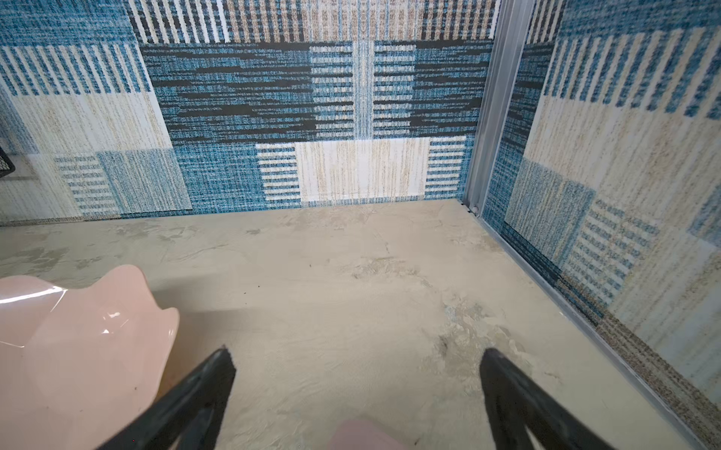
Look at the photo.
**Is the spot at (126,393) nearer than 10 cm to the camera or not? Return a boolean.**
false

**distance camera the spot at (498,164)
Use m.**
It's roughly 0.469 m from the lens.

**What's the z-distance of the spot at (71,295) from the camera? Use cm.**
Looks like 23.1 cm.

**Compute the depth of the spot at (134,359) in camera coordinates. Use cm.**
The depth is 20.3 cm.

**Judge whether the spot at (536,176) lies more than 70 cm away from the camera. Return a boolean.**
false

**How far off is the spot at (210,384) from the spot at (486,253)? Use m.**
That's roughly 0.360 m.

